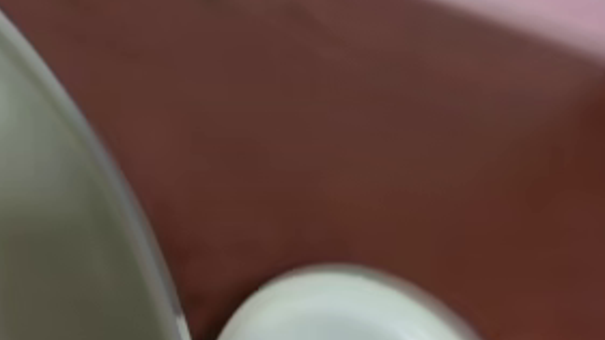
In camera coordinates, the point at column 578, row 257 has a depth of 53.8 cm.
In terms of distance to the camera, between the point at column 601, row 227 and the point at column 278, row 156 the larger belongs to the point at column 601, row 227.
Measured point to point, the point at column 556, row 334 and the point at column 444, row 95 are 19.7 cm apart.
